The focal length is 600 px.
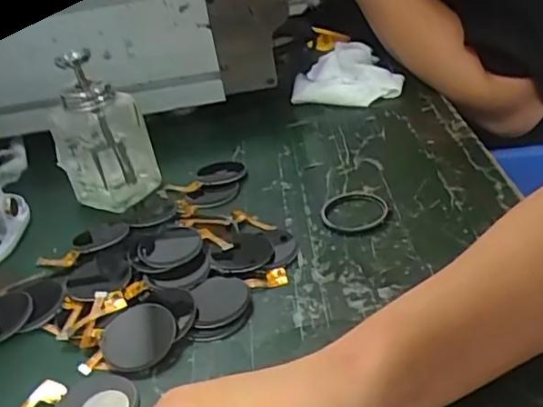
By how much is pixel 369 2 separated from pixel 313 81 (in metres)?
0.11

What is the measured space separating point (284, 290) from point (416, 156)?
17.7cm

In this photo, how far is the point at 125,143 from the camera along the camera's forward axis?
0.48 m

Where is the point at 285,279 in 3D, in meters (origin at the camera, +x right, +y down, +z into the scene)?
(0.008, 0.047, 0.371)

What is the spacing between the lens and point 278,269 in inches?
14.74

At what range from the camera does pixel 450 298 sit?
257mm

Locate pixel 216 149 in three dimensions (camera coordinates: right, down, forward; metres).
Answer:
(-0.050, -0.049, 0.552)

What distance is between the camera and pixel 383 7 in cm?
64.4

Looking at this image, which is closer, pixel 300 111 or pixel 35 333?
pixel 35 333

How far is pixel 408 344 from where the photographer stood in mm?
230

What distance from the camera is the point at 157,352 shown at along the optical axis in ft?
1.08

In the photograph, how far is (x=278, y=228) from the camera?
1.364 feet

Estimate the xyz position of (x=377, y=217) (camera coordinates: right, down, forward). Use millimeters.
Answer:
(71, 9, 404)

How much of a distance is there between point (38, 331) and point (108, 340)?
0.05 m

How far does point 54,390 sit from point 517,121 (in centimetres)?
44.4

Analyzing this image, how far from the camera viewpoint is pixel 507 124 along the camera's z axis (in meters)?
0.55

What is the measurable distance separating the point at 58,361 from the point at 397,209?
231 millimetres

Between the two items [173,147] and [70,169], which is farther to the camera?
[173,147]

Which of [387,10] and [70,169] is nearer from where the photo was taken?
[70,169]

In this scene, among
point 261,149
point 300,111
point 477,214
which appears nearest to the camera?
point 477,214

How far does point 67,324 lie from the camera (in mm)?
354

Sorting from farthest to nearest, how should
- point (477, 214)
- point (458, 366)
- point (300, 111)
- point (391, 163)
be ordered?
1. point (300, 111)
2. point (391, 163)
3. point (477, 214)
4. point (458, 366)

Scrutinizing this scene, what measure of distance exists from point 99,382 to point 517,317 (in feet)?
0.69
